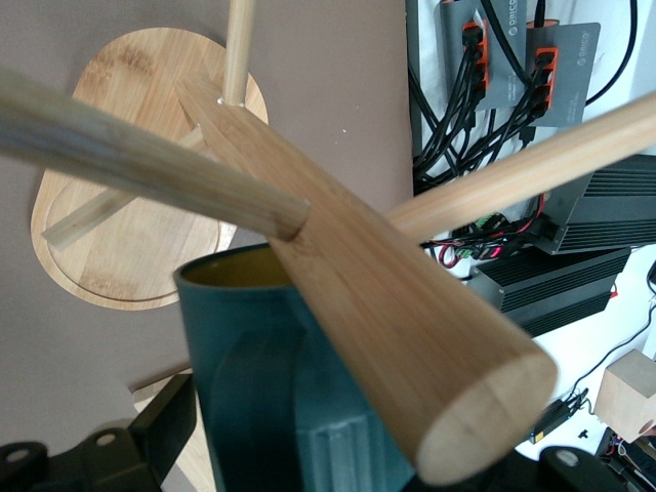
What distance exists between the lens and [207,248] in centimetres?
33.3

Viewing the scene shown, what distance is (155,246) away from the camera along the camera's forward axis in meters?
0.313

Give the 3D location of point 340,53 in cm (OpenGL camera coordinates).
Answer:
(0.8, 15.5, -31.2)

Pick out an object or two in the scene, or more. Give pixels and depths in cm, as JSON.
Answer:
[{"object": "peg", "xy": [132, 150], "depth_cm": 5.4}, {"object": "cup", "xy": [256, 391], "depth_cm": 9.1}]

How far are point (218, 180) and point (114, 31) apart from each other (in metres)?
0.248

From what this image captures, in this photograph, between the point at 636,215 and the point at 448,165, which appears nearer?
the point at 448,165

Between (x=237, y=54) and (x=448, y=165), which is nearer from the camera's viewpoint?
(x=237, y=54)

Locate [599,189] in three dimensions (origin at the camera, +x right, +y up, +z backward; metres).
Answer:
(0.309, 0.071, -0.454)

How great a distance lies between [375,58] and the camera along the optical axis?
32.5 centimetres

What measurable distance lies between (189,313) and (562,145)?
9.7 cm

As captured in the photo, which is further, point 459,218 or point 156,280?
point 156,280

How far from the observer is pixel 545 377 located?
5.2 cm

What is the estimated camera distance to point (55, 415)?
35.8 cm

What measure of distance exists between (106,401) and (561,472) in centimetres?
39.8

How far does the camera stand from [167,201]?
62 mm

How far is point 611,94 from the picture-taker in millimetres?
470

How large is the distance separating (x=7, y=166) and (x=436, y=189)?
0.957 feet

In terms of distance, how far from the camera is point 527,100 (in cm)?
36.1
